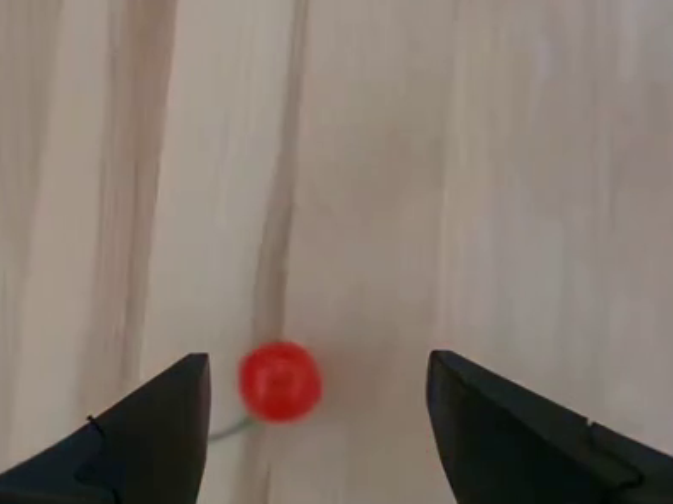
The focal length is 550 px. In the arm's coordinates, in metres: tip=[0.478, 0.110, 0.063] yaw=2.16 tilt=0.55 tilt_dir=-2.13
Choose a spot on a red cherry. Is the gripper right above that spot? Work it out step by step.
Red cherry: pixel (280, 372)
Going straight down, the gripper lands at: (349, 369)
Offset right in the image ≈ -0.018 m
Offset up in the image ≈ 0.000 m
Image right, in the arm's axes = (cos(yaw), sin(yaw)) = (cos(2.16), sin(2.16)) = (-0.556, 0.831)
Image up, in the arm's axes = (-sin(yaw), cos(yaw)) = (-0.831, -0.556)
Move = offset right × image right + offset up × image up = -0.018 × (-0.556, 0.831) + 0.000 × (-0.831, -0.556) = (0.010, -0.015) m
New position = tip + move = (0.478, 0.110) + (0.010, -0.015) = (0.488, 0.095) m
Length of the move = √(0.010² + (-0.015)²) = 0.018 m
Lined up (within 0.02 m)? 0.018 < 0.02, so yes
